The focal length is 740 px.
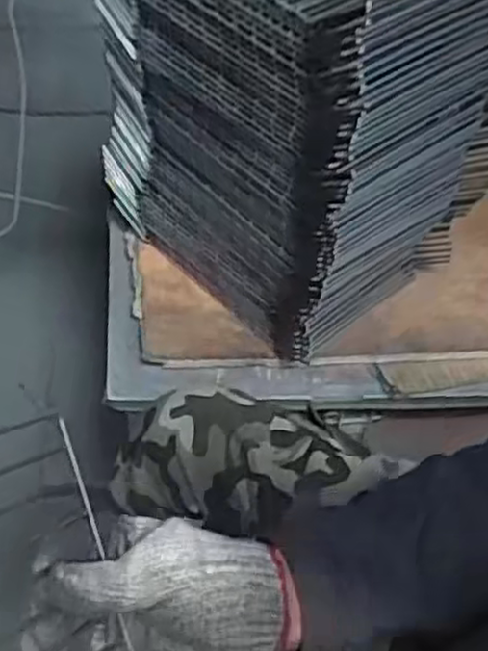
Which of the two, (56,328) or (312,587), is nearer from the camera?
(312,587)

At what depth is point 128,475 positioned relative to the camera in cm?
62.1

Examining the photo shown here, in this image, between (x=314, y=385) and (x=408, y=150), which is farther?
(x=314, y=385)

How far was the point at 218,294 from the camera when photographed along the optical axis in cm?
77.5

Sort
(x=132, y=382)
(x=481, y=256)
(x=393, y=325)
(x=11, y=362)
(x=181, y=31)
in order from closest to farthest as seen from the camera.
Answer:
1. (x=181, y=31)
2. (x=132, y=382)
3. (x=393, y=325)
4. (x=481, y=256)
5. (x=11, y=362)

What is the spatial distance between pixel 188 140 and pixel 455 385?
0.350m

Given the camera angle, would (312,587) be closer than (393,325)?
Yes

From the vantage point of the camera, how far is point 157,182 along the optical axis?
768mm

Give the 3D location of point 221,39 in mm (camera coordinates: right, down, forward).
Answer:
(-19, -203, 581)

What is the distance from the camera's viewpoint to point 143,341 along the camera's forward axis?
733 mm

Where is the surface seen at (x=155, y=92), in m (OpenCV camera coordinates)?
(-0.080, -0.197, 0.679)

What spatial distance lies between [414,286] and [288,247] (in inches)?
9.10

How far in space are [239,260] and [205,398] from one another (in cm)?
14.9

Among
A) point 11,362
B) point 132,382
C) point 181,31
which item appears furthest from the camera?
point 11,362

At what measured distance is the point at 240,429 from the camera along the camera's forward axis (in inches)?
24.30

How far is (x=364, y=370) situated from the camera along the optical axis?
2.487 feet

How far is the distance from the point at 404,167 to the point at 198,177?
0.182 metres

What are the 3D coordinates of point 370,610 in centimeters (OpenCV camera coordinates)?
(7.6, 17.2, 43.3)

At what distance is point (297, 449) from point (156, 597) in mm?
251

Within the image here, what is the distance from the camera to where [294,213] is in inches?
24.58

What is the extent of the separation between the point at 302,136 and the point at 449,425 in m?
0.376

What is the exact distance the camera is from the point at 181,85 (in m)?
0.643

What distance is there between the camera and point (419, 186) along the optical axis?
691 millimetres
